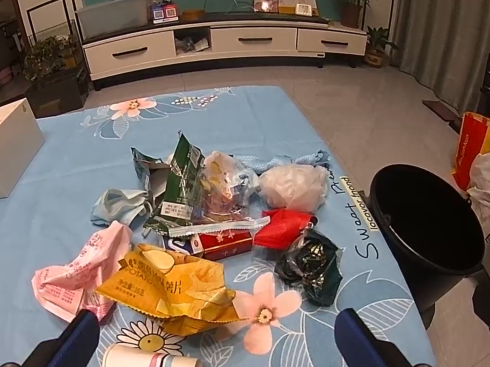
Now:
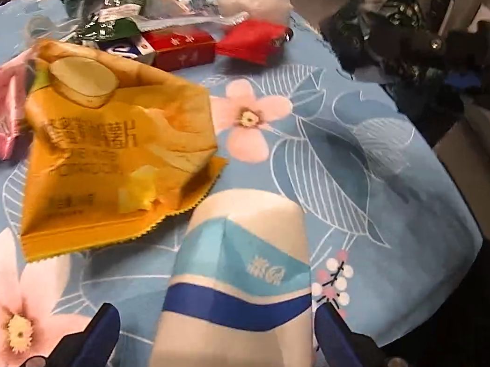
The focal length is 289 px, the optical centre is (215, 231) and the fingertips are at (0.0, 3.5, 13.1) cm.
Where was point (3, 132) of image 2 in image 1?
[94, 303]
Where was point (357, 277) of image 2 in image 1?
out of view
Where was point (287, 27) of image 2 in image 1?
[313, 214]
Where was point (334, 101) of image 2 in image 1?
[340, 290]
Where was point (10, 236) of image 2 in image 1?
out of view
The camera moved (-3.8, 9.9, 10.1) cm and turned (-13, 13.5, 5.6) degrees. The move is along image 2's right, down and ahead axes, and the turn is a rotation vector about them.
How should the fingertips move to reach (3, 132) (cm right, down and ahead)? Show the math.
Same point in image 1: (94, 303)
Lens distortion: too large to triangulate
Estimated depth ≈ 14.6 cm
Right of the camera ≈ -14.3 cm
Down from the camera ≈ -6.6 cm
Offset = (right, down, depth) − fingertips = (-14.3, -6.6, 14.6) − (0.0, 3.5, 13.1) = (-14.3, -10.1, 1.5) cm
Would the fingertips close on that exact spot? no
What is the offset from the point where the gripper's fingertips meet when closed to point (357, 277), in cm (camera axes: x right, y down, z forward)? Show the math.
Same point in image 1: out of view, so can't triangulate
Estimated depth ≈ 15.1 cm
Right of the camera ≈ 8.2 cm
Down from the camera ≈ 2.7 cm
Offset = (right, down, depth) − fingertips = (8.2, 2.7, 15.1) − (0.0, 3.5, 13.1) = (8.2, -0.8, 2.0) cm
Would the fingertips close on that exact spot? no
